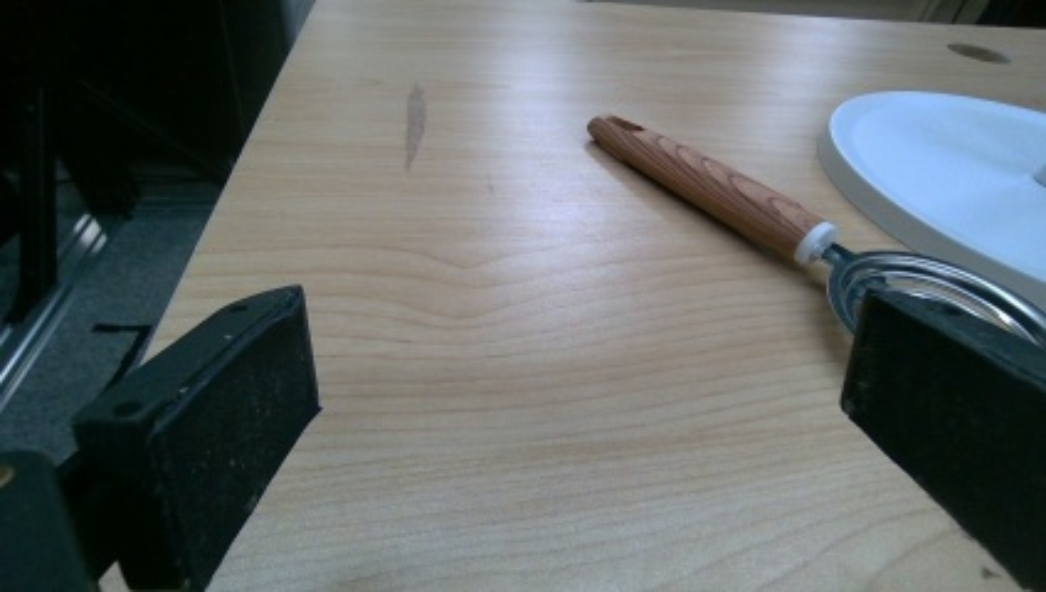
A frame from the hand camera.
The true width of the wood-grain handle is 2 cm.
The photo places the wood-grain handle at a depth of 21 cm.
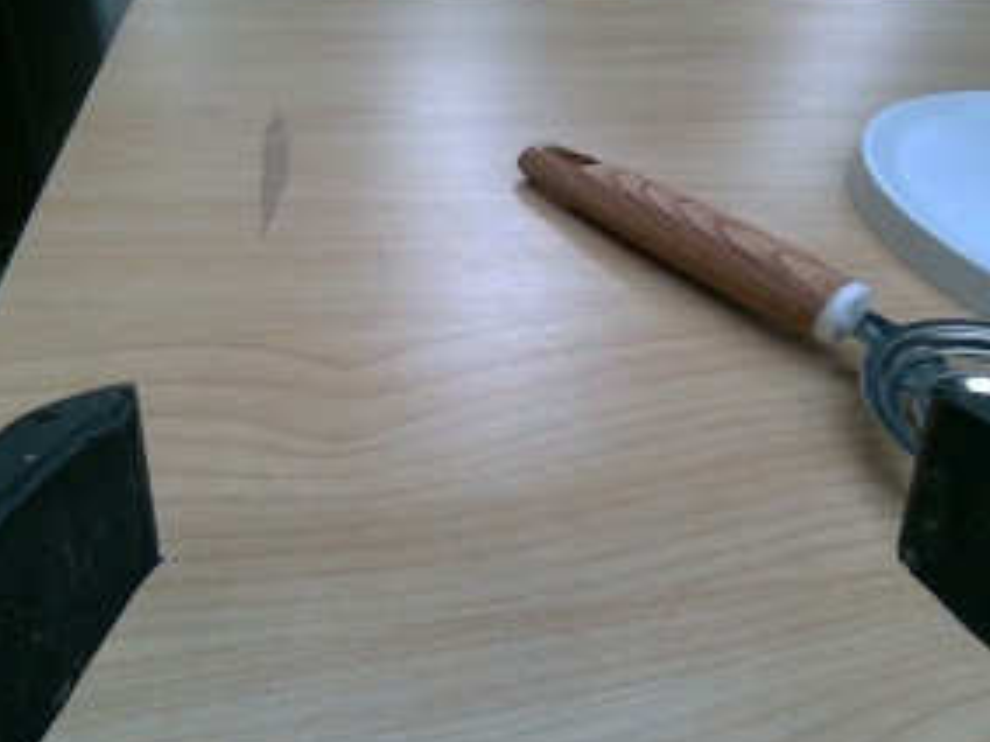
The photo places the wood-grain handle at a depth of 21 cm.
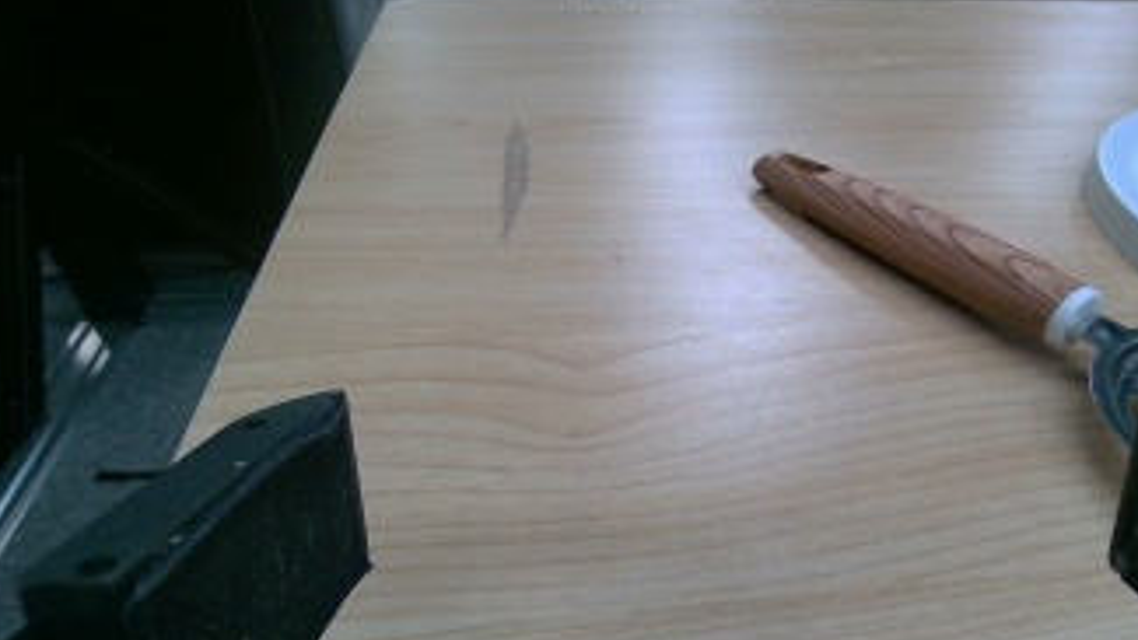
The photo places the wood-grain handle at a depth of 20 cm.
